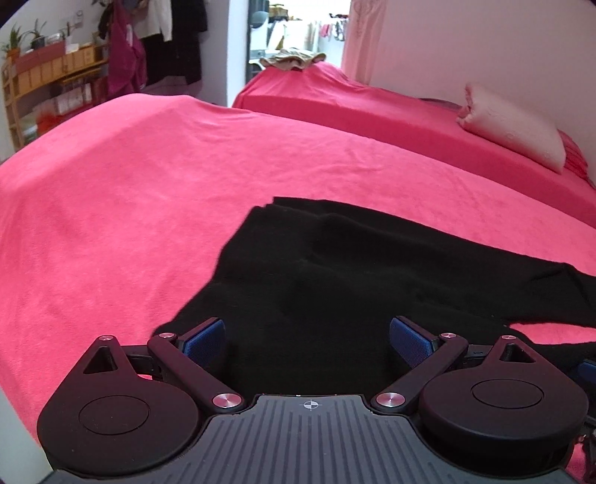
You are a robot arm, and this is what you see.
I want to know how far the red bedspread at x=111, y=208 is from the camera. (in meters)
0.298
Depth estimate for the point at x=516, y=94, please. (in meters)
1.044
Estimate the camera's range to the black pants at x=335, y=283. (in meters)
0.221
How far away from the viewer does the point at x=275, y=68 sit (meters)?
1.021
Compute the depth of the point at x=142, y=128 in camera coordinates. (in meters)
0.394
